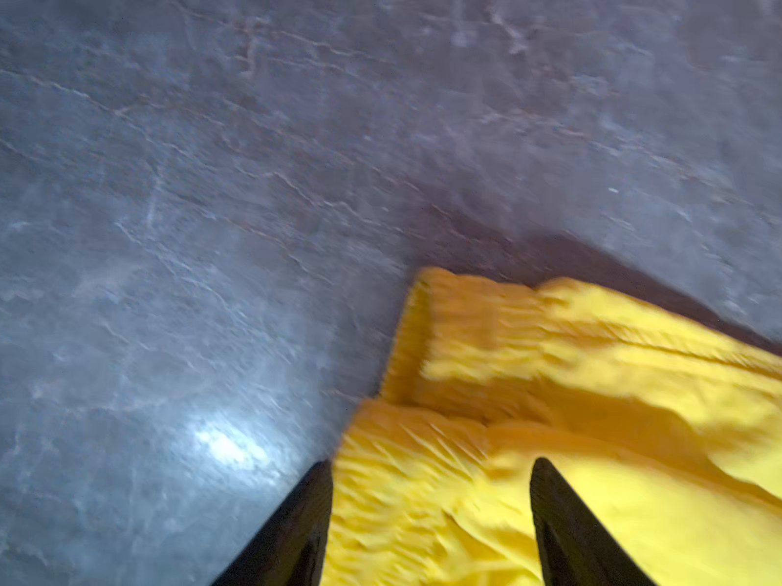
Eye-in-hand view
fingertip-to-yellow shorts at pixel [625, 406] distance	114 millimetres.
